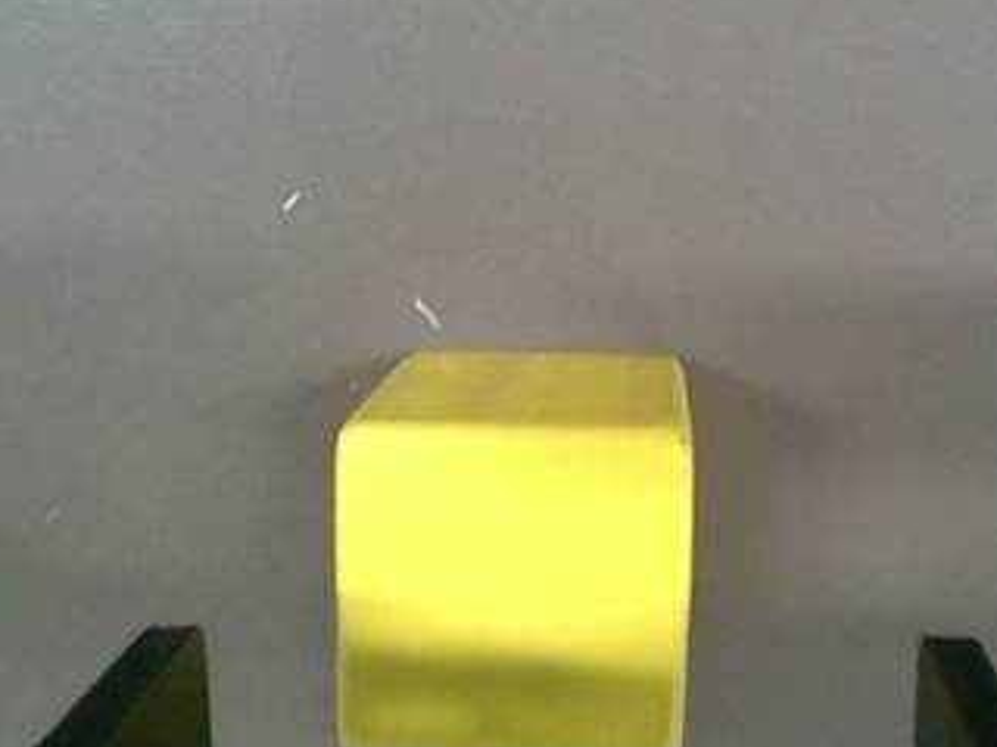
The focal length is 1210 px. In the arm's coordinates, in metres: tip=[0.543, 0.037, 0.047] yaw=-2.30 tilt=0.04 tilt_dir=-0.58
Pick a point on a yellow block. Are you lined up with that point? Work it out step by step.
Yellow block: at (512, 552)
Going straight down, the gripper lands at: (574, 660)
Gap right in the image ≈ -0.008 m
Gap up in the image ≈ 0.015 m
Image right, in the arm's axes = (cos(yaw), sin(yaw)) = (cos(-2.30), sin(-2.30)) = (-0.666, -0.746)
Image up, in the arm's axes = (-sin(yaw), cos(yaw)) = (0.746, -0.666)
Move = gap right × image right + gap up × image up = -0.008 × (-0.666, -0.746) + 0.015 × (0.746, -0.666) = (0.017, -0.004) m
New position = tip + move = (0.543, 0.037) + (0.017, -0.004) = (0.560, 0.033) m
Length of the move = √(0.017² + (-0.004)²) = 0.017 m
Lined up (within 0.02 m)? 0.017 < 0.02, so yes
